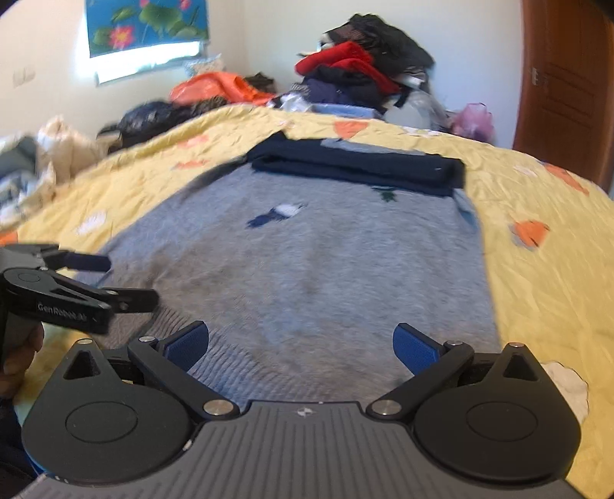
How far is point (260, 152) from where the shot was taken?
18.60 inches

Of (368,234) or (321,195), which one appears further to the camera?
(321,195)

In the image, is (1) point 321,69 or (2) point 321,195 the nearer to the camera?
(2) point 321,195

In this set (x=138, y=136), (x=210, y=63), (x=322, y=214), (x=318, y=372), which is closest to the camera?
(x=318, y=372)

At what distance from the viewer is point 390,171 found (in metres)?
0.40

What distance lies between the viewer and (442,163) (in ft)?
1.28

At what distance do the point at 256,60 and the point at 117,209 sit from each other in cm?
291.2

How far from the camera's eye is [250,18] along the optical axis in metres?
2.19

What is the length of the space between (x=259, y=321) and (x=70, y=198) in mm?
534

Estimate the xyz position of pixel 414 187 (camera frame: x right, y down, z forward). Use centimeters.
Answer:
(15.5, -9.7, 37.3)

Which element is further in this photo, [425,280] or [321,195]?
[321,195]

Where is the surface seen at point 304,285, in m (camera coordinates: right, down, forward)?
(0.000, 0.023, 0.231)

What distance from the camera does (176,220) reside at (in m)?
0.34

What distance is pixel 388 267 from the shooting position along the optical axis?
24.5cm

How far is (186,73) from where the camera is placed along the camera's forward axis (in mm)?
1934

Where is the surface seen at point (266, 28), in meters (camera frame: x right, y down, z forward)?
(-0.381, -2.320, 2.203)

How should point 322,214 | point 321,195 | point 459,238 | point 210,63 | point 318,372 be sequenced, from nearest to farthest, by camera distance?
point 318,372 < point 459,238 < point 322,214 < point 321,195 < point 210,63

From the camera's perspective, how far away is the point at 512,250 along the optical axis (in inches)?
10.15

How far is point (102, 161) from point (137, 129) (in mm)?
233

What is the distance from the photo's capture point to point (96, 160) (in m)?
0.65

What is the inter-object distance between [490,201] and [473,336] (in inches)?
10.71

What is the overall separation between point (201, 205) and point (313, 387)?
0.29m

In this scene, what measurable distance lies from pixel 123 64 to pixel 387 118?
203.6 centimetres
